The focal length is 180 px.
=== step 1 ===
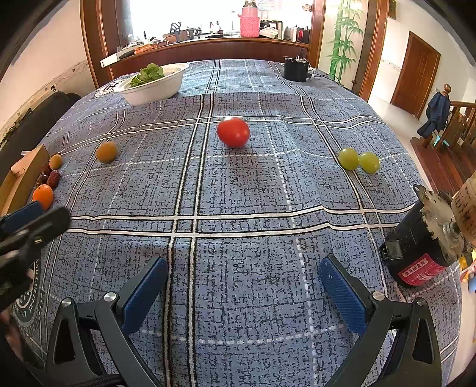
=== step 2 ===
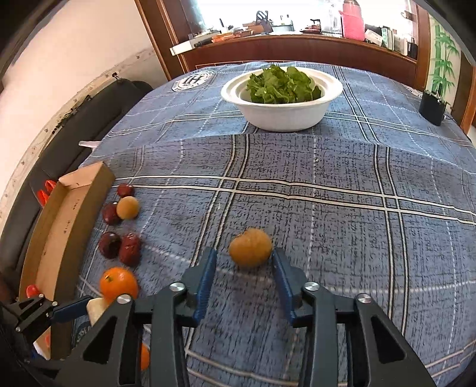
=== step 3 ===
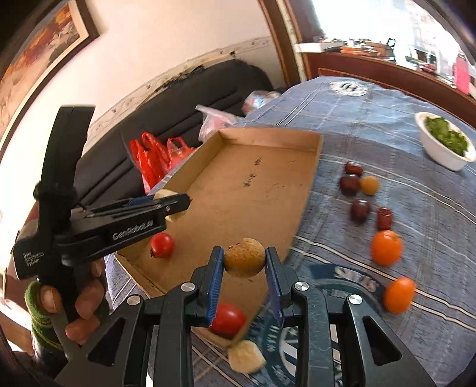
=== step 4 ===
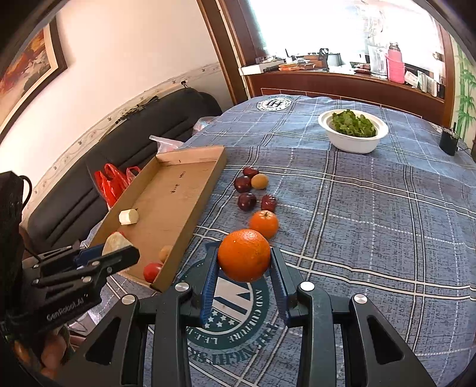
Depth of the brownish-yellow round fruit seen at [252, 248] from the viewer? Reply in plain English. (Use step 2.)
The camera is 114 millimetres from the brownish-yellow round fruit seen at [252, 248].
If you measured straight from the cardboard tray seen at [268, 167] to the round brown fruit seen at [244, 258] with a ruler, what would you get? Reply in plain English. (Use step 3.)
The distance is about 201 millimetres.
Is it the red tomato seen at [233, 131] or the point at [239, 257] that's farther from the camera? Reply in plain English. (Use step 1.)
The red tomato seen at [233, 131] is deeper.
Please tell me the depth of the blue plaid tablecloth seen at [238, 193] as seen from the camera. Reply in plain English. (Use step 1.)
146 millimetres or so.
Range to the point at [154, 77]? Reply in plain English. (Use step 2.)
The depth is 1072 millimetres.
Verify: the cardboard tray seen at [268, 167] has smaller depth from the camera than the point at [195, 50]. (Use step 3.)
Yes
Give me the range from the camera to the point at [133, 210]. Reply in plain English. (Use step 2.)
The camera is 168 millimetres from the point at [133, 210].
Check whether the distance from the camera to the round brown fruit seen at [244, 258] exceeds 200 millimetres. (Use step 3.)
No
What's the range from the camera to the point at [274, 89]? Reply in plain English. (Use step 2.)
Roughly 156 millimetres.
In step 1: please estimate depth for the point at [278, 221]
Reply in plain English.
I'd say 131 millimetres.
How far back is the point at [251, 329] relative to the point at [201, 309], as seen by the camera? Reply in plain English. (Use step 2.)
About 29 millimetres.
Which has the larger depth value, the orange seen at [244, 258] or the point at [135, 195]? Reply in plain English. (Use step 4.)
The point at [135, 195] is further.
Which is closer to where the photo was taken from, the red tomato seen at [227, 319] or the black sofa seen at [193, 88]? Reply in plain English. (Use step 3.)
It's the red tomato.
